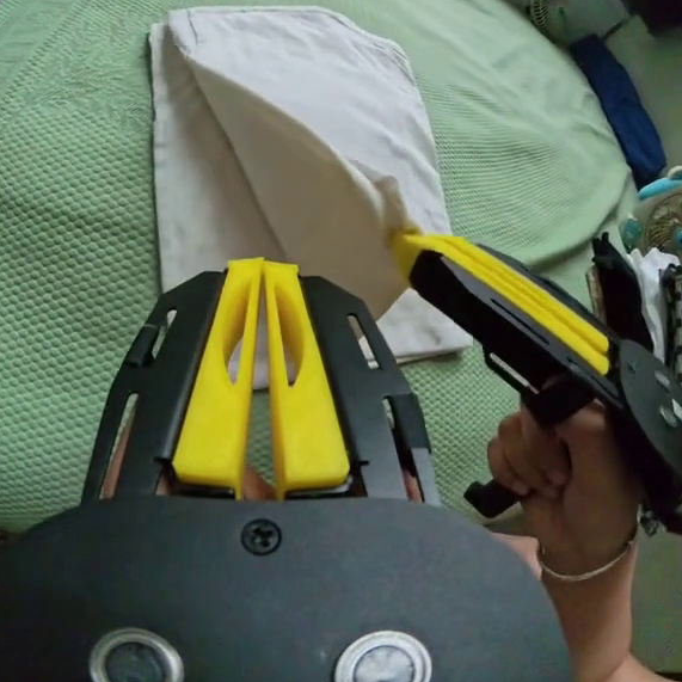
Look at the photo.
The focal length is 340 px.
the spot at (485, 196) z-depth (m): 0.41
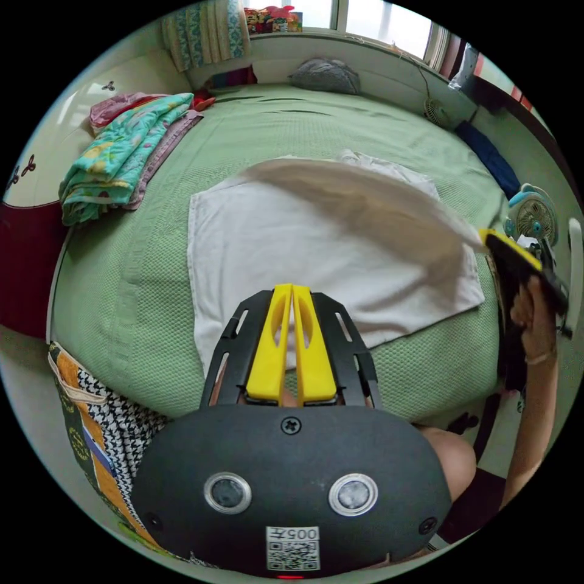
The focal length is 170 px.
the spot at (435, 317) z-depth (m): 0.26
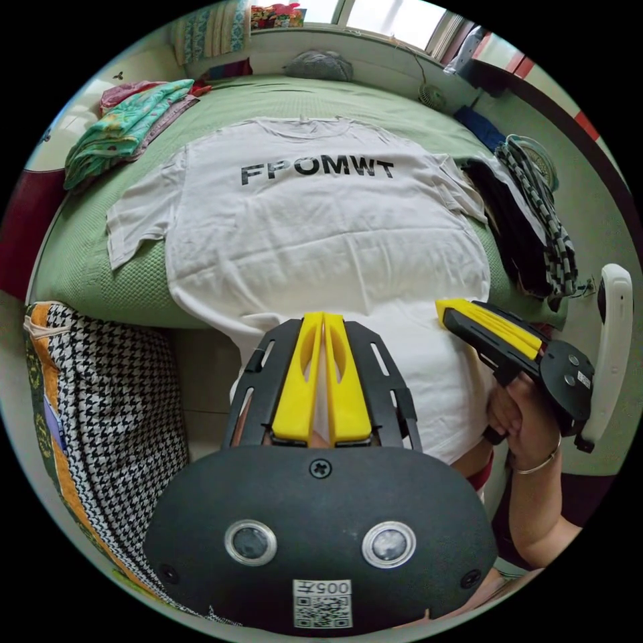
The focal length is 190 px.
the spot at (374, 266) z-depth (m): 0.27
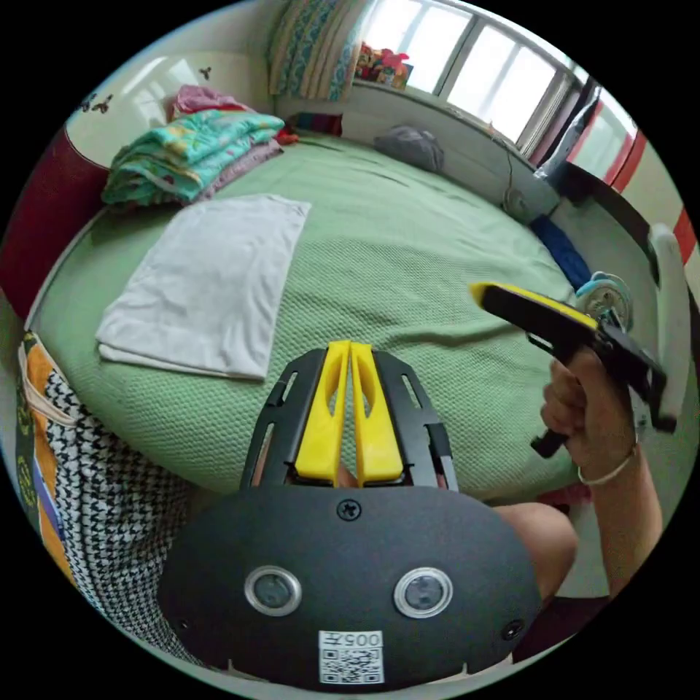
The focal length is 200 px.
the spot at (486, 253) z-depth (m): 0.51
